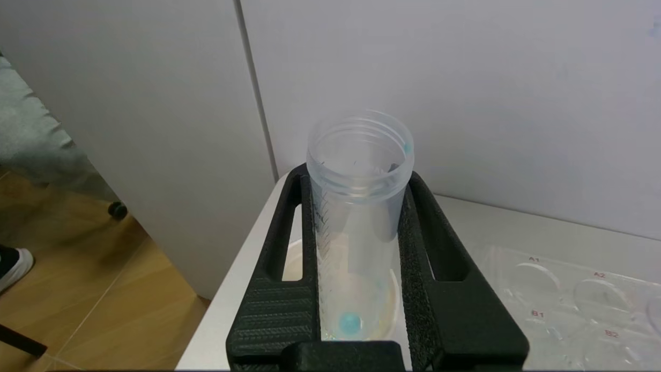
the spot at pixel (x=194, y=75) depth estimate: 14.4 inches.
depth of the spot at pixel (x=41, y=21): 15.9 inches.
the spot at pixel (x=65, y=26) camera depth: 15.4 inches.
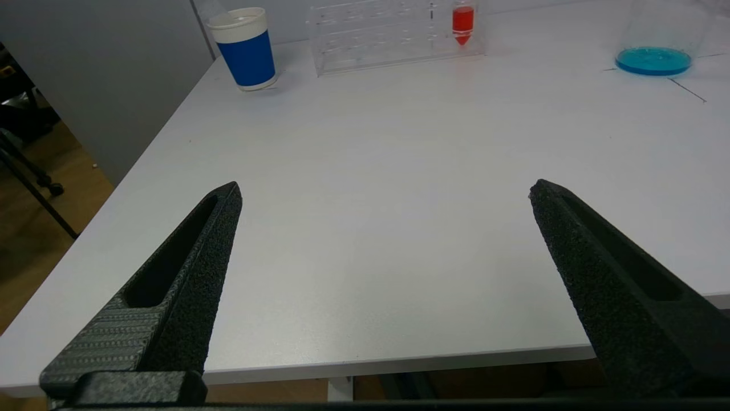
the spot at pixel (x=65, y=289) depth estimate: 11.7 inches.
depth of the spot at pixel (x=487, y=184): 12.6 inches.
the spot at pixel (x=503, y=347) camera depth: 8.4 inches.
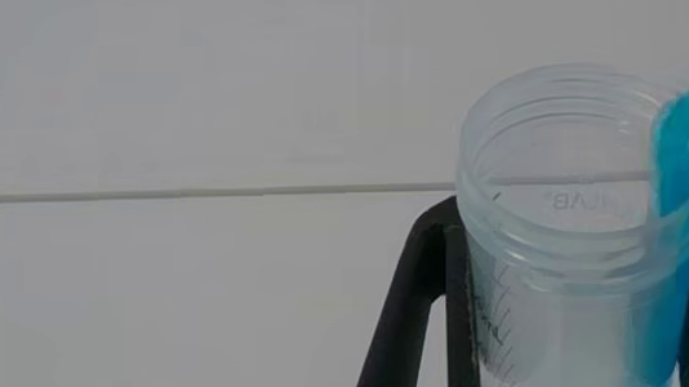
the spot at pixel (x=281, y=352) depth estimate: 15.7 inches.
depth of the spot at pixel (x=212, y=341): 16.3 inches.
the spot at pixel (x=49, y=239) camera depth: 18.8 inches.
